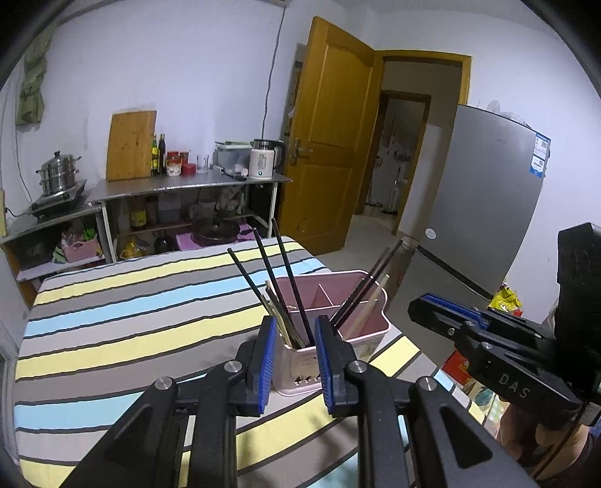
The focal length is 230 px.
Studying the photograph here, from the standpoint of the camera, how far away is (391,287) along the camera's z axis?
185.7cm

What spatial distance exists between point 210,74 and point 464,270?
189.6cm

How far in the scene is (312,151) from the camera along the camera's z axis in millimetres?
1483

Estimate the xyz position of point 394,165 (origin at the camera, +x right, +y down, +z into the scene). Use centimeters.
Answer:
(169.3, -168.3, 352.6)

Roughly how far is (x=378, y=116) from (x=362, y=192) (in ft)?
4.075

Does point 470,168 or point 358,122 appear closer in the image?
point 470,168

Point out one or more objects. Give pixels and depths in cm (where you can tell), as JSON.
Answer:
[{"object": "pink holder", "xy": [370, 330]}, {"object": "striped bed", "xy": [112, 300], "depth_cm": 35.4}]

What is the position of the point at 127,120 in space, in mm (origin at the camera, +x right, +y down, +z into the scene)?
(-1039, -866, 918)

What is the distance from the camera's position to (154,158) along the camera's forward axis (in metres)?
1.148

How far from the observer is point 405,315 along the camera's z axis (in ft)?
3.968

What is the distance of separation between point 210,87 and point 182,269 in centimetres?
139.7

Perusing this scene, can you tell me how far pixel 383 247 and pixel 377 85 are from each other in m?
1.765

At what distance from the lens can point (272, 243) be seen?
26.23 inches

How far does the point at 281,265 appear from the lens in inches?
22.56

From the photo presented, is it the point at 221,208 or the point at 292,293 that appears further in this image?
the point at 221,208

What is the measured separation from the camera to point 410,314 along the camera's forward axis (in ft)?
0.490

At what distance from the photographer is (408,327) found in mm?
1212

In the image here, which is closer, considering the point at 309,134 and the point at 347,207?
the point at 309,134
